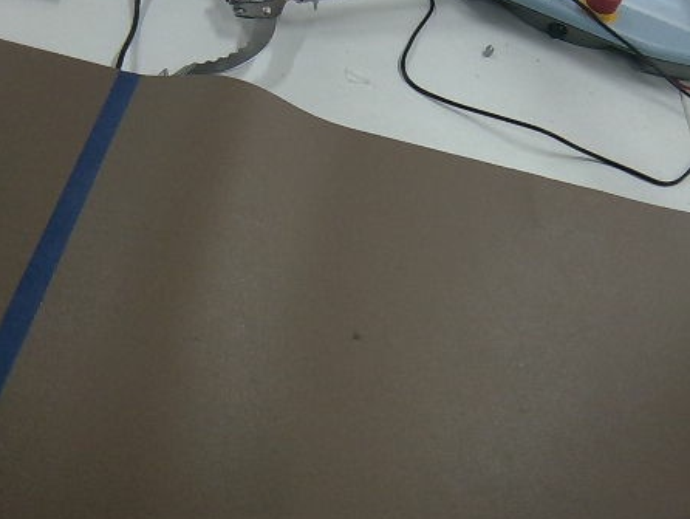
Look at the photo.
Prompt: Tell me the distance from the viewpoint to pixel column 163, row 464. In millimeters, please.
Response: 235 millimeters

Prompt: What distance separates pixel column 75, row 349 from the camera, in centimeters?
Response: 25.1 centimeters

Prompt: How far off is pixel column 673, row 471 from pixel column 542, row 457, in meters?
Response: 0.056 meters

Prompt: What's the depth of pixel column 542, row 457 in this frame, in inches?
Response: 10.5 inches

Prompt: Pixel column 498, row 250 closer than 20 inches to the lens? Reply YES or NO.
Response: YES

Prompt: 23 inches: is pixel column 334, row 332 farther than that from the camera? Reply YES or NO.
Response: NO

